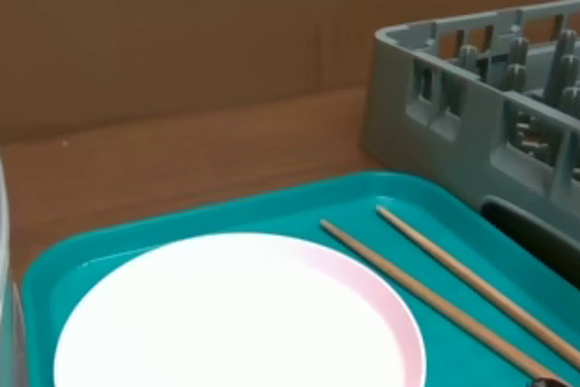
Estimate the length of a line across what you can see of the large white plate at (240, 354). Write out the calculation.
Physical size: about 17.8 cm
Edges: (55, 372), (423, 372)
Size in the image = 423 - 55 = 368 px
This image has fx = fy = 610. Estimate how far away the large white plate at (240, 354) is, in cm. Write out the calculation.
Depth = focal length * physical size / size in the image = 610 * 17.8 / 368 = 29.5 cm
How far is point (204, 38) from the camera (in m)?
0.601
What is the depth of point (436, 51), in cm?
53.9
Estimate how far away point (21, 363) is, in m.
0.319
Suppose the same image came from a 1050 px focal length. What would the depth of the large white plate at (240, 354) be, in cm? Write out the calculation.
Depth = focal length * physical size / size in the image = 1050 * 17.8 / 368 = 50.8 cm
